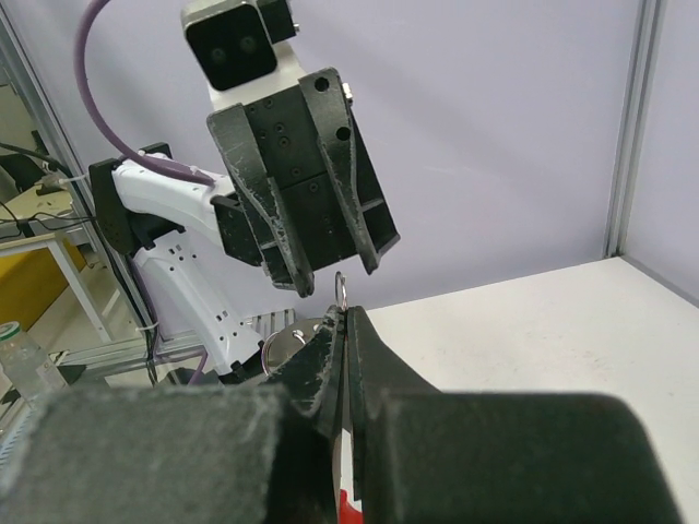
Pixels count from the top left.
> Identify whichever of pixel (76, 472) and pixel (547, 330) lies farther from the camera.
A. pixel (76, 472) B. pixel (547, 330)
B
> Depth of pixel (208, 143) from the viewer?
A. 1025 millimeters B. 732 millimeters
B
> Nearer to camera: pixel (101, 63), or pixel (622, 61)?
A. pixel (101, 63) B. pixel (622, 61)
A
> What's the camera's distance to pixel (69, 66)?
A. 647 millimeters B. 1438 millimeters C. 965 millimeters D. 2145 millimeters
A
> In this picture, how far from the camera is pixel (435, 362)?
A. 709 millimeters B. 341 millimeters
A
